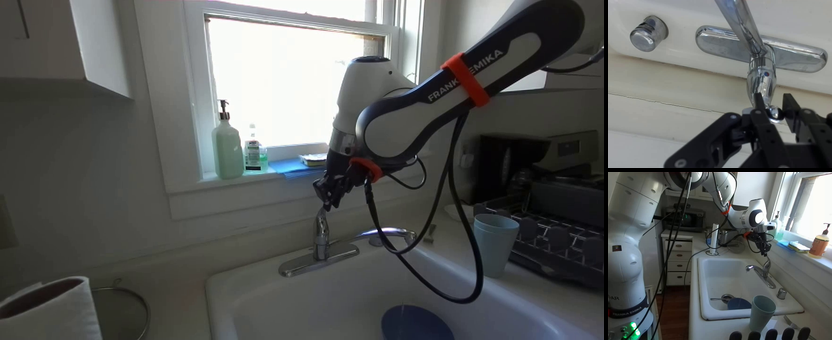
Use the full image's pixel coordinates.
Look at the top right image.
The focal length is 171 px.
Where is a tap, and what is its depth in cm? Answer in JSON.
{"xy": [763, 77], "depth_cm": 25.0}
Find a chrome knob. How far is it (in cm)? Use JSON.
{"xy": [648, 33], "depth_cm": 28.3}
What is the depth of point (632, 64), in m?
0.389
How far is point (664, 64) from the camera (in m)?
0.401
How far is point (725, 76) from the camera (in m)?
0.409
